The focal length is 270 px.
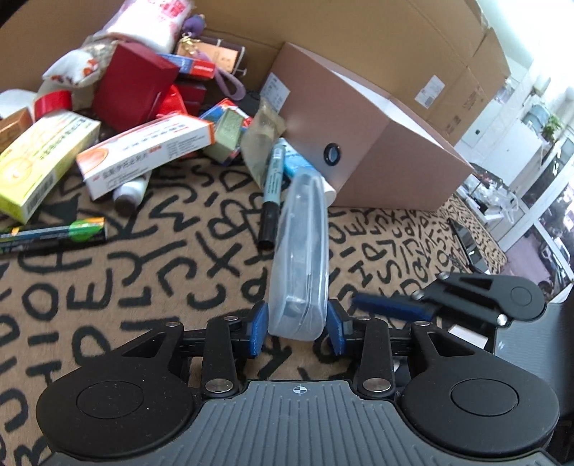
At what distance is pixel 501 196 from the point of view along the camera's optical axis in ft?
2.884

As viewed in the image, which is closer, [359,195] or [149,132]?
[149,132]

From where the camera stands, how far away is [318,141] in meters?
0.301

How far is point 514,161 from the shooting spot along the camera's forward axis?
1039 millimetres

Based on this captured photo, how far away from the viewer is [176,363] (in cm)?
7.8

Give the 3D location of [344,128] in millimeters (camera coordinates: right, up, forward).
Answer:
(51, 124, 268)

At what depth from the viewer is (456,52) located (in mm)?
461

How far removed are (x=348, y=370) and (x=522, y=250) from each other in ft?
9.149

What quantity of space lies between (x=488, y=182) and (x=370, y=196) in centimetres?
74.6

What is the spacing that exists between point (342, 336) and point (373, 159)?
0.211 metres

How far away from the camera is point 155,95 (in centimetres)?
19.6

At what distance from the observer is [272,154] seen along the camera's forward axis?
0.270 m

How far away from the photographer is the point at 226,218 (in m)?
0.215

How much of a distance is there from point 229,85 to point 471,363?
0.368 m

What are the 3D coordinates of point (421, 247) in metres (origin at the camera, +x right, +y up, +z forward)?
(0.170, -0.005, 0.342)

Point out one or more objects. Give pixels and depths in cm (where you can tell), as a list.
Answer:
- clear case (301, 251)
- marker (272, 193): 22.4 cm
- pink box (362, 143): 25.2 cm

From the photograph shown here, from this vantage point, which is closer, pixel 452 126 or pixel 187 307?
pixel 187 307

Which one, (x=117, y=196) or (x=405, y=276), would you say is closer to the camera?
(x=117, y=196)
